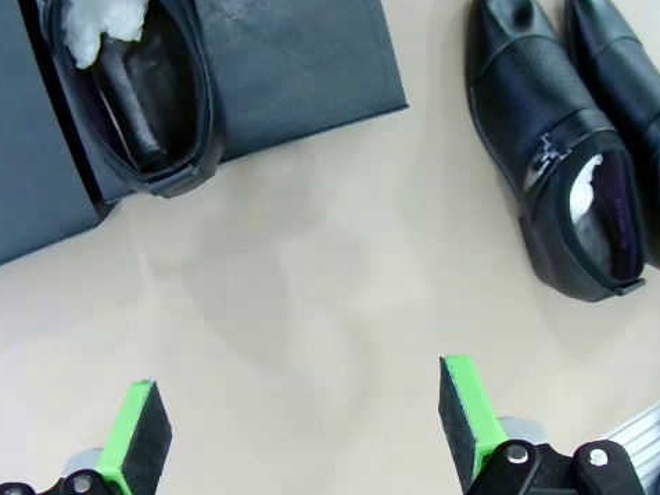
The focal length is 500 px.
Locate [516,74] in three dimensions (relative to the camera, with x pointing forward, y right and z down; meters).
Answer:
(0.352, 0.144, -0.131)

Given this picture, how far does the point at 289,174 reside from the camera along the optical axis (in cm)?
38.2

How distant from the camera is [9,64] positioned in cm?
26.1

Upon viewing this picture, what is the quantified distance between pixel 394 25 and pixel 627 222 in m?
0.243

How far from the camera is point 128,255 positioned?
0.373 metres

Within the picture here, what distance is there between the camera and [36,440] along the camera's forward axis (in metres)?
0.378

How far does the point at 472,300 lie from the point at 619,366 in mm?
191

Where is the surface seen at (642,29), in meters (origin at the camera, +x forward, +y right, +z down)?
(0.409, 0.322, -0.218)

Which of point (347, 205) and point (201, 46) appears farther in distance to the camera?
point (347, 205)

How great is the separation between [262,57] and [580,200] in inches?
9.87

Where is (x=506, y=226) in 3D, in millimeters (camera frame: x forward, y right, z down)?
(409, 150, -17)

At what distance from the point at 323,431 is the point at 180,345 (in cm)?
14.0

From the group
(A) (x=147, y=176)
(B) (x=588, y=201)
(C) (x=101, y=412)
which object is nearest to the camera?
(A) (x=147, y=176)

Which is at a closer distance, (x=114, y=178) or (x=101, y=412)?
(x=114, y=178)

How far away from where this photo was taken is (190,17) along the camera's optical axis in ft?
0.693

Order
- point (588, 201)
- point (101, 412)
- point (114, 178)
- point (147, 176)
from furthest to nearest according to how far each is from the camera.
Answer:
point (101, 412)
point (588, 201)
point (114, 178)
point (147, 176)

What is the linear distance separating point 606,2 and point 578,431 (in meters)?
0.409

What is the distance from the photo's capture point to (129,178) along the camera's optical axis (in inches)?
8.63

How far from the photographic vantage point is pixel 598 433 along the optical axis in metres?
0.448

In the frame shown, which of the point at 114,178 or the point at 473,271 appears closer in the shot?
the point at 114,178

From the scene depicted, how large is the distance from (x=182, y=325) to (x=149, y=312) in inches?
1.13

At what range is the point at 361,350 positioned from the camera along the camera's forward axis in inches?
15.93

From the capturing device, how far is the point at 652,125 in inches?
13.47
